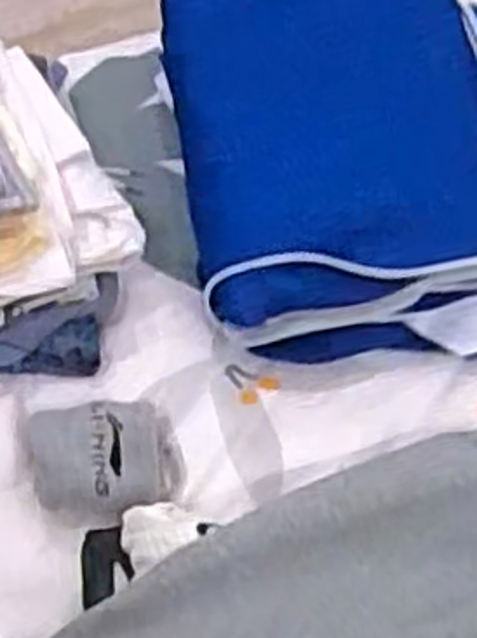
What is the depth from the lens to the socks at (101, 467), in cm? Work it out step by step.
Edges: (28, 459), (179, 459)
Real size across the line of sight ≈ 10.1 cm
Apparent size = 179 − 28 = 151 px
Focal length ≈ 1070 px
Distance = focal length × real size ÷ apparent size = 1070 × 10.1 ÷ 151 = 71.6 cm
